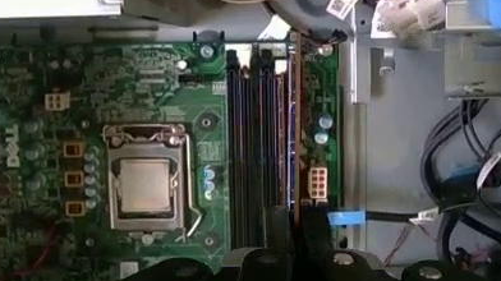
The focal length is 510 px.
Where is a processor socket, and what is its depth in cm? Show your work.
Pixel: (147, 153)
Edge pixels: (148, 123), (156, 230)
Span in pixels = √((156 − 148)² + (230 − 123)²) = 107 px
True span ≈ 6.7 cm
Depth = focal length × true span / span in pixels = 510 × 6.7 / 107 = 31.9 cm
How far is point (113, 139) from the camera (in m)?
0.311
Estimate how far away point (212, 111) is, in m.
0.312
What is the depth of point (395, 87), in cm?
32.7
